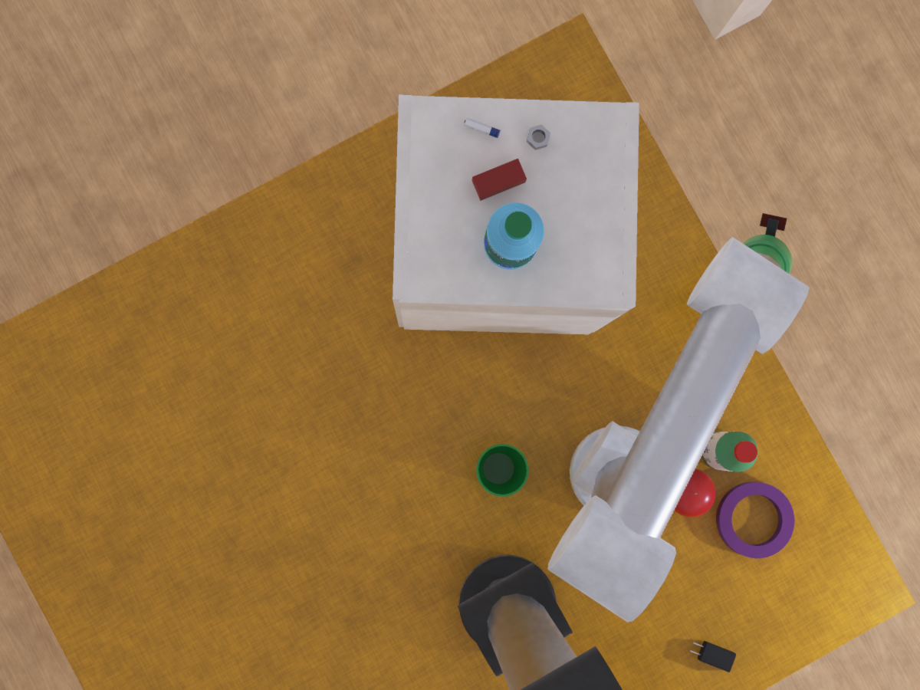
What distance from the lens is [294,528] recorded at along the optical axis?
2005mm

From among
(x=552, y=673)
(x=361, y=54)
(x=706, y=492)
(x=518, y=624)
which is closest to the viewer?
(x=552, y=673)

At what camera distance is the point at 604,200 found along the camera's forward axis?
1.642m

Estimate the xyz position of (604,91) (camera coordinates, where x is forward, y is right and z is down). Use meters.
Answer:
(2.063, 0.222, -0.390)

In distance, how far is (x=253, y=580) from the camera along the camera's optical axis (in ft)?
6.554

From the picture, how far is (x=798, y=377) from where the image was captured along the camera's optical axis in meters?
2.789

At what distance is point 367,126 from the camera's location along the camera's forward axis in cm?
280.2

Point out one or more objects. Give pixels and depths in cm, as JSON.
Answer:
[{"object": "charger", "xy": [716, 656], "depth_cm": 198.4}]

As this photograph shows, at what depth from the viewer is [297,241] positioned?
2035mm

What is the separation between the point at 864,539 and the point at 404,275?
2.862 ft

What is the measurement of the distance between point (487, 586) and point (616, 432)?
1.002ft

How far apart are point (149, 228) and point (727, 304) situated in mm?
1470

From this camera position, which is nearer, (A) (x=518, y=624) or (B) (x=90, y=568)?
(A) (x=518, y=624)

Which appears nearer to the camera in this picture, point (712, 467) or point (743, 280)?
point (743, 280)

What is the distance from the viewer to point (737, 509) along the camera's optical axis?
2024 mm

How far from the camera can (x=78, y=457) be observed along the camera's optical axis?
2.003 meters

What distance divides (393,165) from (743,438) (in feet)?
2.172

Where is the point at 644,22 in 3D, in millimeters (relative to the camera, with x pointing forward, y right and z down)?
(2833, 389, -681)
